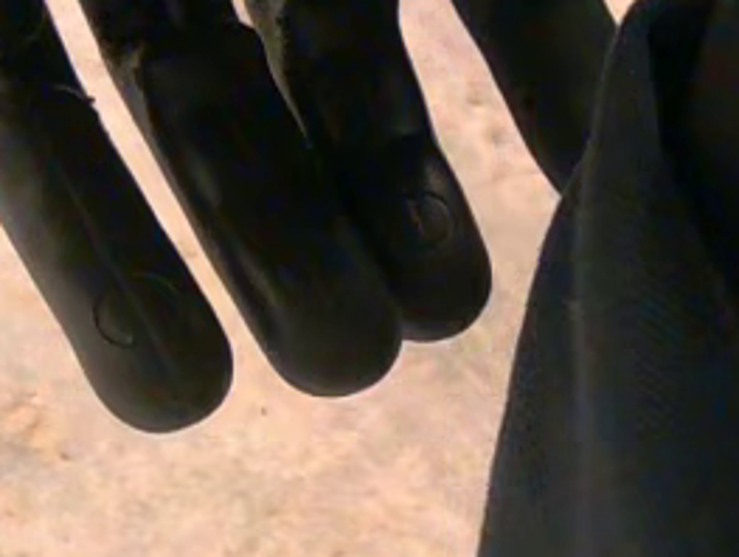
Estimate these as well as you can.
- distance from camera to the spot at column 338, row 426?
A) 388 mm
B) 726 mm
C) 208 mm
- B
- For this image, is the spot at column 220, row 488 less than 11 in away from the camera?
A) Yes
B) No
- B
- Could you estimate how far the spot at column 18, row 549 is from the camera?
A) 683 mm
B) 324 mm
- A
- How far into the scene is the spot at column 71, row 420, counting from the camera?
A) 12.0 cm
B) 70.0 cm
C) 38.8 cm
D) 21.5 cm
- B
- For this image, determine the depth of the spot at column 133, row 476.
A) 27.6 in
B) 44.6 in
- A
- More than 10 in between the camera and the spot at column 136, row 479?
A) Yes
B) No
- A
